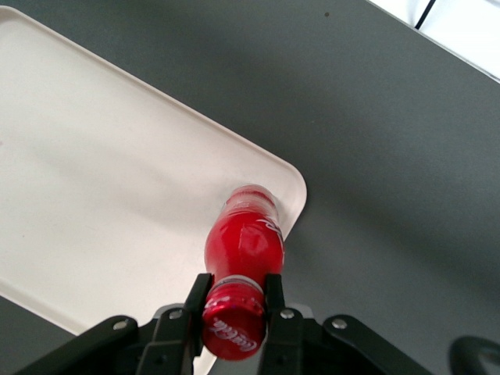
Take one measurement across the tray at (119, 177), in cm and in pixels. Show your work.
Physical size ≈ 26.9 cm
Edge pixels: (36, 312), (159, 92)
Apparent size = √((159 − 36)² + (312 − 92)²) = 252 px
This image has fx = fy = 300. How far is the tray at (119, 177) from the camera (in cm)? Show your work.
Distance from the camera = focal length × physical size / apparent size = 300 × 26.9 / 252 = 32.0 cm
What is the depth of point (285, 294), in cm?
32.3
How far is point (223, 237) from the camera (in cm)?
16.7
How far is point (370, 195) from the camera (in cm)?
32.2
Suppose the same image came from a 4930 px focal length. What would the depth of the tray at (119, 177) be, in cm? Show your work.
Distance from the camera = focal length × physical size / apparent size = 4930 × 26.9 / 252 = 526.3 cm
